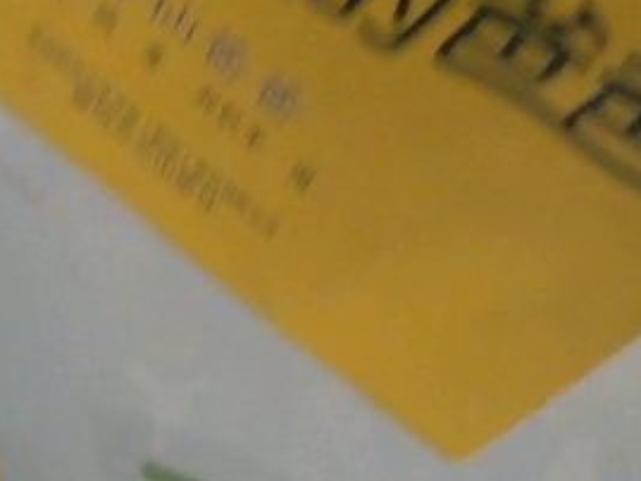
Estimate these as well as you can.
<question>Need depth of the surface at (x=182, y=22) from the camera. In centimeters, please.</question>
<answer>Its depth is about 12.3cm.</answer>
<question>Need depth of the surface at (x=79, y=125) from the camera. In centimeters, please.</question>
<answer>Its depth is about 14.4cm.</answer>
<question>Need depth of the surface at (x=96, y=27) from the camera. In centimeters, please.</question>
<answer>Its depth is about 13.1cm.</answer>
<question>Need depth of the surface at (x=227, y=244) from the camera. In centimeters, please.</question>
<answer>Its depth is about 14.4cm.</answer>
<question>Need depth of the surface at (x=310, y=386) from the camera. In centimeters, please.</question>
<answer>Its depth is about 18.4cm.</answer>
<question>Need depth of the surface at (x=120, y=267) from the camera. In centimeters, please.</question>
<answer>Its depth is about 19.1cm.</answer>
